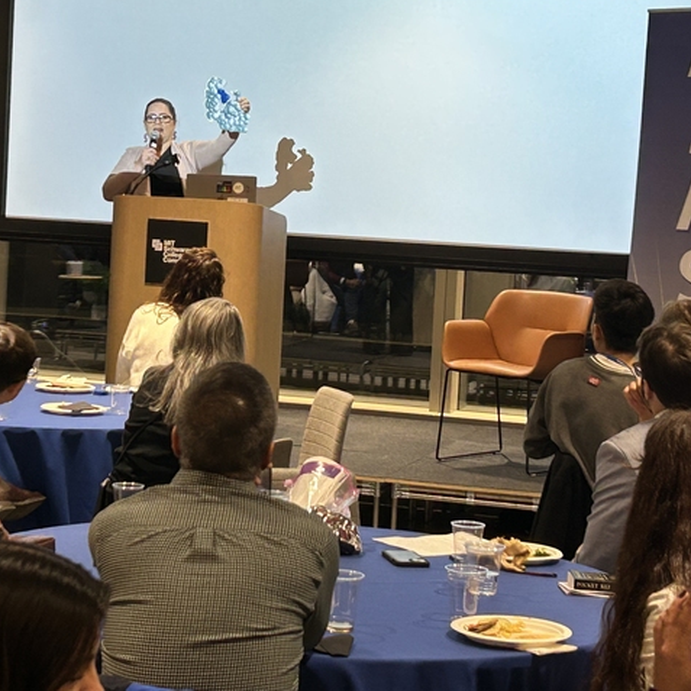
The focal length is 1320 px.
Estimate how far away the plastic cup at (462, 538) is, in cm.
287.1
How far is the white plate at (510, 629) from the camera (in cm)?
269.0
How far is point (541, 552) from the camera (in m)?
3.310
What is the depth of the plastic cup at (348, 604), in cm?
270.3
